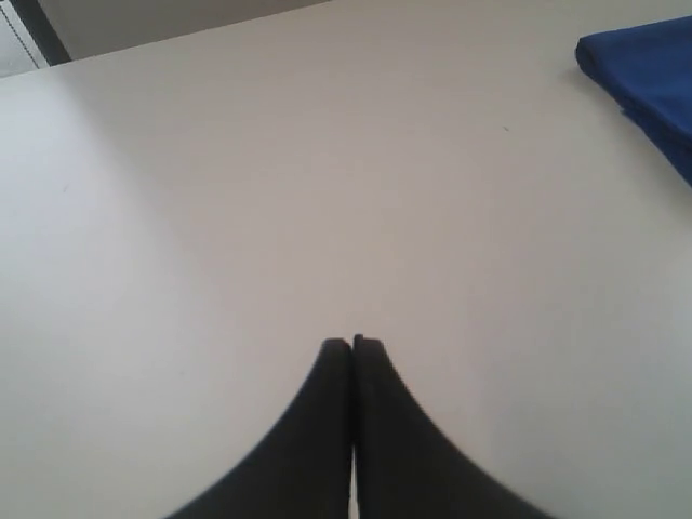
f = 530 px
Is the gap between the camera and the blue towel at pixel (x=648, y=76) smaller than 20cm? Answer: No.
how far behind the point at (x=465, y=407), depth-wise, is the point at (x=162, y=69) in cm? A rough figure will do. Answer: 36cm.
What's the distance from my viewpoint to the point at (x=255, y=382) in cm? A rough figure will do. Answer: 26cm.
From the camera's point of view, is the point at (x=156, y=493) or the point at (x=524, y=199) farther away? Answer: The point at (x=524, y=199).
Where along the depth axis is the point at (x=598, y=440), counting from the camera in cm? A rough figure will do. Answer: 21cm.
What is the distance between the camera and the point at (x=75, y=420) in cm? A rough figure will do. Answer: 26cm.
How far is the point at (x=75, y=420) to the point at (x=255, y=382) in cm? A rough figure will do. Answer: 9cm.
